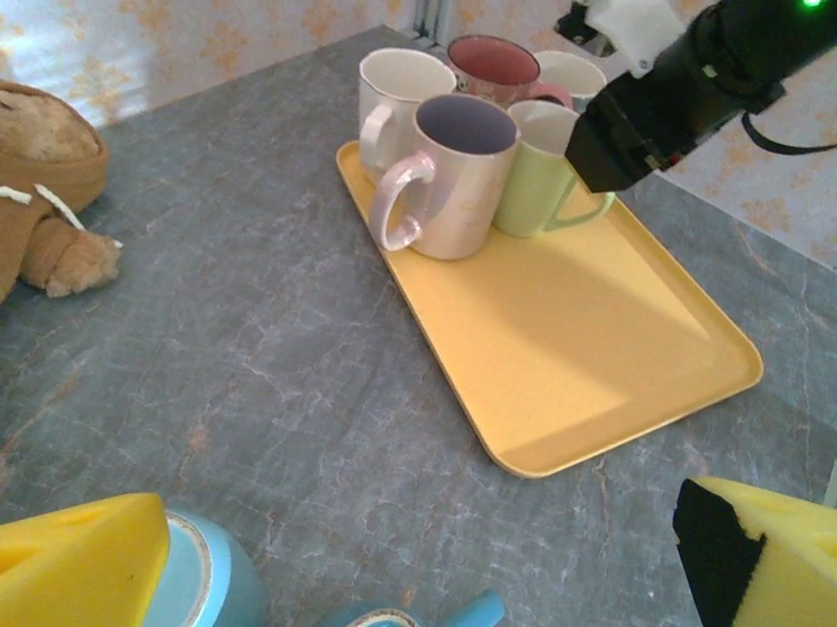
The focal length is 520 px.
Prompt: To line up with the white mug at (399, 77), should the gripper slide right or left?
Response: Left.

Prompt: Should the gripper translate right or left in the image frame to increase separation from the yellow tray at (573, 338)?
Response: Left.

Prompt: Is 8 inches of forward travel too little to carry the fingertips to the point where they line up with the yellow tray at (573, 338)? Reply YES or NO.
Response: YES.

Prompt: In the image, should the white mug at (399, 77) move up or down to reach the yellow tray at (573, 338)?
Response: Down.

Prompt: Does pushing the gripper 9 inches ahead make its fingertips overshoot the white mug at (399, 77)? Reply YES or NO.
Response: NO.

